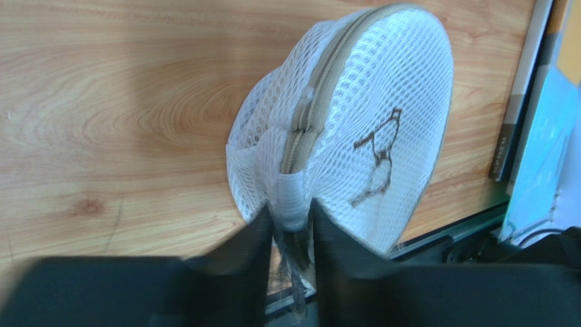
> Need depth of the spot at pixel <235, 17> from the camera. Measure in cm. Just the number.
20.4
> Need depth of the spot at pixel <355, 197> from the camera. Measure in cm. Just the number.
17.6
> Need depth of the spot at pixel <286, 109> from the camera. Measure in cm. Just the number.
12.3
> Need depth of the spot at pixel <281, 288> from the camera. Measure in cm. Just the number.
28.0
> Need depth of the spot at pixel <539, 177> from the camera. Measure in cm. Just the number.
49.6
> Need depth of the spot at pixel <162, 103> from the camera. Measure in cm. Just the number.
19.2
